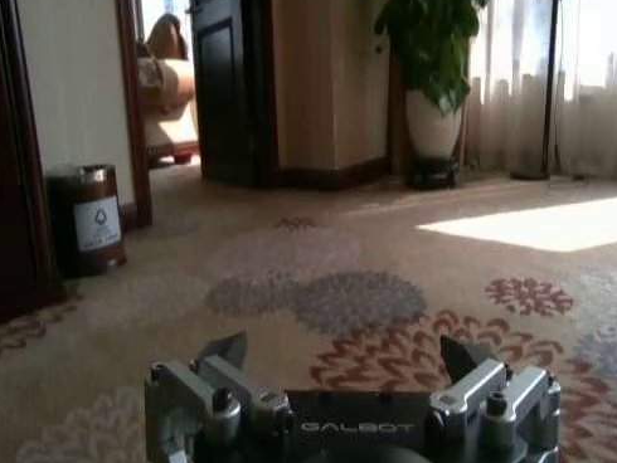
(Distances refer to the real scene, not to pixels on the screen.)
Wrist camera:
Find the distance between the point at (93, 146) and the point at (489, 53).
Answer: 7.6 feet
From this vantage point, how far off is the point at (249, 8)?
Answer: 8.0 feet
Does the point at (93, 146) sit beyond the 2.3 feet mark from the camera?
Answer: yes
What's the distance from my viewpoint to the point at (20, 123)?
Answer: 3.7 feet
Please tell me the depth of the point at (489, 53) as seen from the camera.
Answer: 8.4 feet
